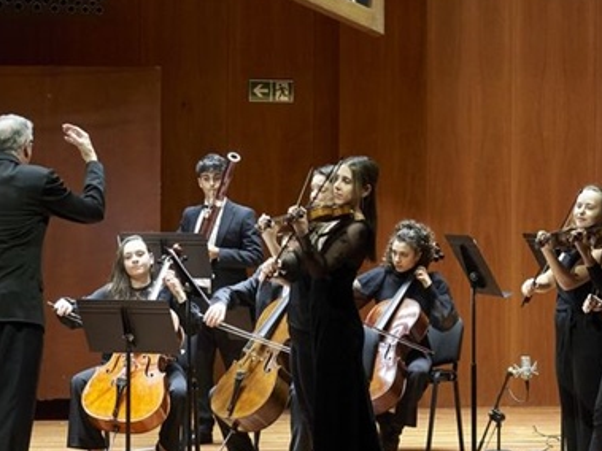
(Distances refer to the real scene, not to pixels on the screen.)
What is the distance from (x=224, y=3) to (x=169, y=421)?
463 centimetres

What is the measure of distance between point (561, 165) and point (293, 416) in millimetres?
4980

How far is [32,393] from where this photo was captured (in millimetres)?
9015

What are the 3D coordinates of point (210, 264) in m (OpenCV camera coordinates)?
(-0.45, 0.19, 12.09)

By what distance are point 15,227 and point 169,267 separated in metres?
1.84

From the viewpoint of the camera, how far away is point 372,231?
358 inches

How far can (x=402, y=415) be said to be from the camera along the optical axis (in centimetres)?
1240

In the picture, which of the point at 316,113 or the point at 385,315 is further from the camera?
the point at 316,113

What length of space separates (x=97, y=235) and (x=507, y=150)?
9.03 feet

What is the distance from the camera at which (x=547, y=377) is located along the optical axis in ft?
51.2

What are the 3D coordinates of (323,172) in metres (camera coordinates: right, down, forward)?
(0.10, -0.23, 10.71)

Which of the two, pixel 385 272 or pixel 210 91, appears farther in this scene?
pixel 210 91

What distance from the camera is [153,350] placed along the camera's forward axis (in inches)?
399

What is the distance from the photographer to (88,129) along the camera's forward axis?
14538mm

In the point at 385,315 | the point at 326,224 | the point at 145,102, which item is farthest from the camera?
the point at 145,102

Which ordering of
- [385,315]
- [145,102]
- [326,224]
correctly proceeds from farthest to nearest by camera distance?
[145,102] > [385,315] > [326,224]

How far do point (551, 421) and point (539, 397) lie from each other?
0.98 meters

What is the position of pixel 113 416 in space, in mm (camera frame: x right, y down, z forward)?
(-848, 866, 11019)

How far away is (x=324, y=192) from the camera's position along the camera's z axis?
989cm

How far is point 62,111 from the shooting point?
14.5 meters

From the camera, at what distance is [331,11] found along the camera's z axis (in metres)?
14.0

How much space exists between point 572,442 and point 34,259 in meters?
2.75

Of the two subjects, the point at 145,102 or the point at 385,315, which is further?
the point at 145,102
